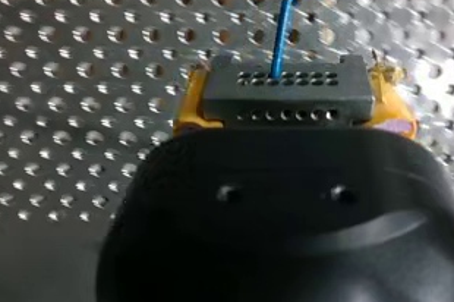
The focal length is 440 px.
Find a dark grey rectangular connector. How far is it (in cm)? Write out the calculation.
Pixel: (321, 94)
Edges: (204, 90), (371, 90)
Size in pixels = 371 − 204 = 167 px
Physical size ≈ 4.7 cm
Depth = focal length × physical size ÷ size in pixels = 440 × 4.7 ÷ 167 = 12.4 cm
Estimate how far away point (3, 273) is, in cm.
28.8
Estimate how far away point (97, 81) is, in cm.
25.8
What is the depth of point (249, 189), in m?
0.079
